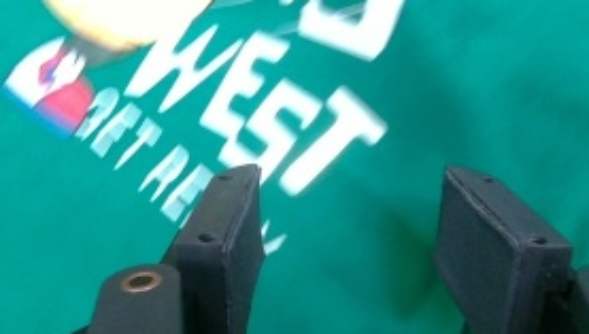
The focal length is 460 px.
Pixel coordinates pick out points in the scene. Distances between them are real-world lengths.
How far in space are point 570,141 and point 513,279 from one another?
0.08 meters

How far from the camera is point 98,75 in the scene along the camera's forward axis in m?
0.15

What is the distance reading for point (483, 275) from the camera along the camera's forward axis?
0.259 feet

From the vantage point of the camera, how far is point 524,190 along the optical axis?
0.426 ft

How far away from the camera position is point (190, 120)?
0.14 meters

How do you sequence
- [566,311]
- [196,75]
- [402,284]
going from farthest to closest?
[196,75]
[402,284]
[566,311]

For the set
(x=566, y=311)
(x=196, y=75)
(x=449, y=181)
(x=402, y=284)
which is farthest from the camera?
(x=196, y=75)

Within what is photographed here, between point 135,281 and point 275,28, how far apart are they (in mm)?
104

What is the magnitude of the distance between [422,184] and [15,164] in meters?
0.12

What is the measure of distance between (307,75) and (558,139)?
0.253 feet

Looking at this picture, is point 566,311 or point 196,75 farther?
point 196,75

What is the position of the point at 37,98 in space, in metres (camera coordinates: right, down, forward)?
(-0.082, -0.022, 0.150)

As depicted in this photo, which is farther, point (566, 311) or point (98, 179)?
point (98, 179)

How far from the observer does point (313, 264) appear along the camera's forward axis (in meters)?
0.13

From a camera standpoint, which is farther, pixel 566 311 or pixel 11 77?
pixel 11 77

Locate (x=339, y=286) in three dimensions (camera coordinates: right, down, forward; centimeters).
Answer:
(1.2, 3.3, 12.6)

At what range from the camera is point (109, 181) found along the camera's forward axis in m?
0.14

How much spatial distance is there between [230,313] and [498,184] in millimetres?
56

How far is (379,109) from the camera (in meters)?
0.14

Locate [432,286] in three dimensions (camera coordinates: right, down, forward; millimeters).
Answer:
(38, 32, 124)

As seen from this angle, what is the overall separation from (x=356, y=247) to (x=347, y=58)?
0.194 ft

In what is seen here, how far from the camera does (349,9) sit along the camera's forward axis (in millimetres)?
151

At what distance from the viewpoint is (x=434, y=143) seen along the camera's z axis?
135mm
